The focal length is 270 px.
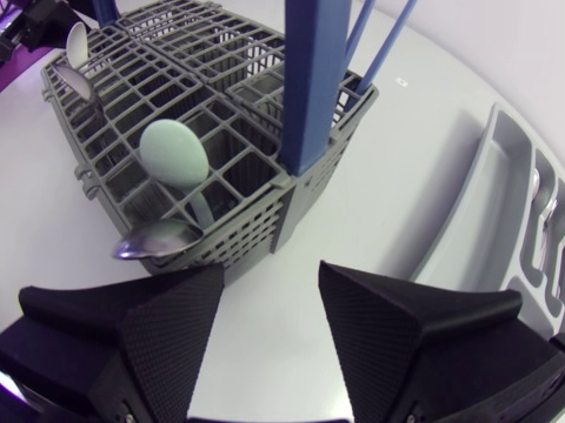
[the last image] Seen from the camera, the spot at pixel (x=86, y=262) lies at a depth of 18.9 cm.
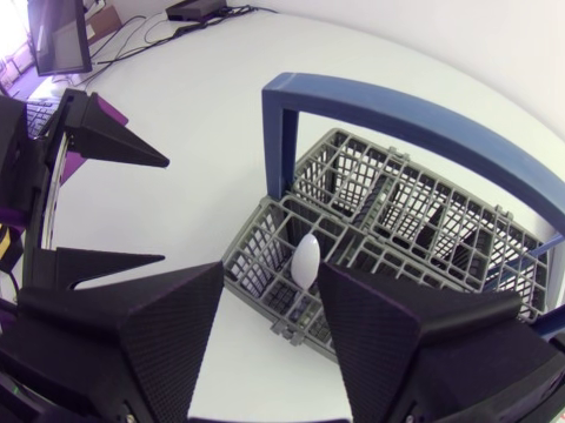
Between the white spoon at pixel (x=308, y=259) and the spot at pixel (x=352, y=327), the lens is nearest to the spot at pixel (x=352, y=327).
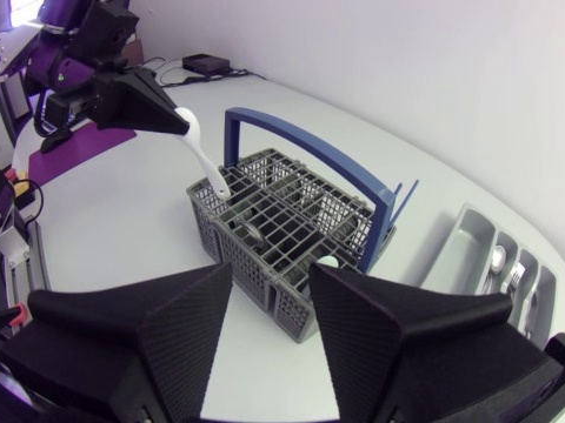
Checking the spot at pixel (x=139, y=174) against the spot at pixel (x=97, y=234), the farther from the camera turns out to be the spot at pixel (x=139, y=174).
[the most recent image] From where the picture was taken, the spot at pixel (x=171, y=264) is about 37.3 cm away.
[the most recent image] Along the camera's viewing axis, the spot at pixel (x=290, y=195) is 31.5 cm out.
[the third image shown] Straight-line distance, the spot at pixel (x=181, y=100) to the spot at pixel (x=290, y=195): 69.2 cm.
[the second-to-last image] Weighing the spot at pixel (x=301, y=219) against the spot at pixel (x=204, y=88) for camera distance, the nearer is the spot at pixel (x=301, y=219).
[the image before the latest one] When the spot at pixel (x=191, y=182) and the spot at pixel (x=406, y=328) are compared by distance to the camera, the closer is the spot at pixel (x=406, y=328).
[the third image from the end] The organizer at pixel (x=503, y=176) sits 28.4 cm from the camera.
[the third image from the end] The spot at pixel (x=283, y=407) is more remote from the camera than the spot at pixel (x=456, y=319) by 12.0 cm.
